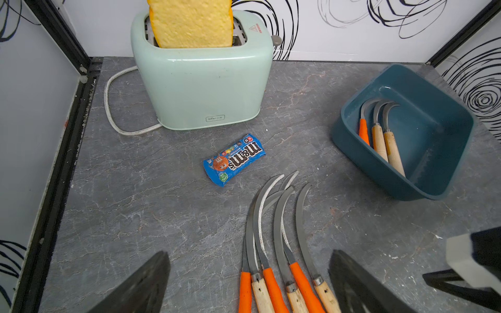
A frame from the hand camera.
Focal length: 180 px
A point one quarter of the way from the orange-handled sickle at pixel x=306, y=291 toward the toaster lies on which side of the orange-handled sickle, left or right?
Answer:
Left.
A vertical line sweeps across the photo from left to right. Which does it reach last, the toaster or the orange-handled sickle?
Answer:
The orange-handled sickle.
If a printer prints this photo starting from its top edge, which of the orange-handled sickle or the toaster gets printed first?
Answer:
The toaster.
Using the usual image convention with the origin at the top-left corner, which has a greater row index: the orange-handled sickle or the toaster?
Answer:
The orange-handled sickle.
